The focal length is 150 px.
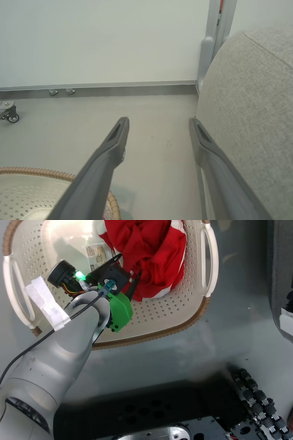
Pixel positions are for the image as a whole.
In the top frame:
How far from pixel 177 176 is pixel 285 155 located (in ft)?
1.004

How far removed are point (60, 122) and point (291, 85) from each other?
0.622m

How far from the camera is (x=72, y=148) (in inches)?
18.25

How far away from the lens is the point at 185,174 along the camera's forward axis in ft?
1.193

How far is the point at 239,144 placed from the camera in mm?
132

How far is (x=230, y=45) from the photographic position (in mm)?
209

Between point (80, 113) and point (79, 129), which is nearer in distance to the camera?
point (79, 129)

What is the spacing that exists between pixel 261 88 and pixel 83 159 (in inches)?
17.47

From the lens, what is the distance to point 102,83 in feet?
1.962

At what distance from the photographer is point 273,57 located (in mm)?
132

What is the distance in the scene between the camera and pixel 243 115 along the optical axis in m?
0.135

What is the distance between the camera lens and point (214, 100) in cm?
20.6

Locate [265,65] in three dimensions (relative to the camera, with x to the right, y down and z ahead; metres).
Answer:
(0.114, -0.043, 0.135)

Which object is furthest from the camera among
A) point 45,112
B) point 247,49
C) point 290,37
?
point 45,112

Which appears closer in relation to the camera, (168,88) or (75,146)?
(75,146)

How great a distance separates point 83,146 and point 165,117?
0.280 metres

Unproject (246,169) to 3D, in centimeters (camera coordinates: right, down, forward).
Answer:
(8.2, 4.9, 11.7)
